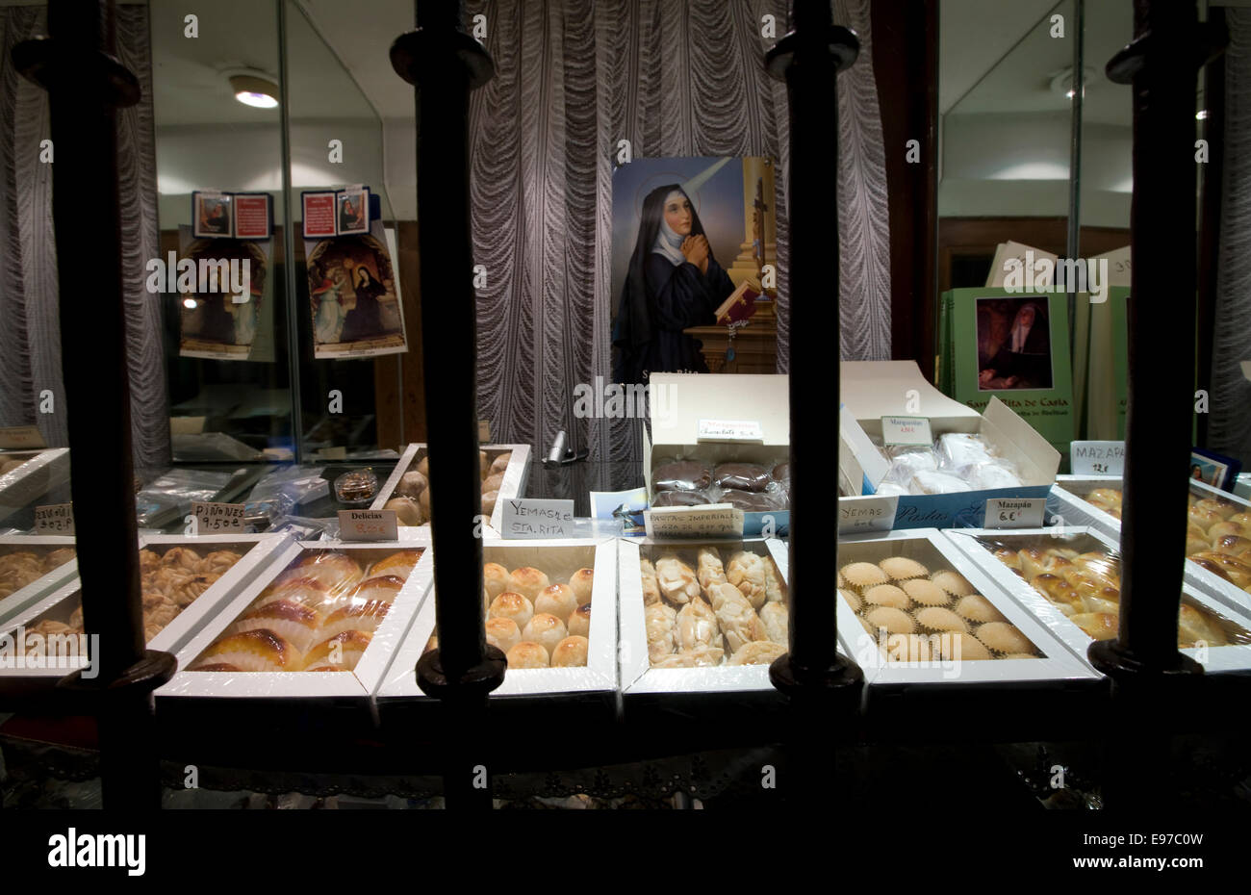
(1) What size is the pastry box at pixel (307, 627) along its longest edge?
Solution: 0.27 m or so.
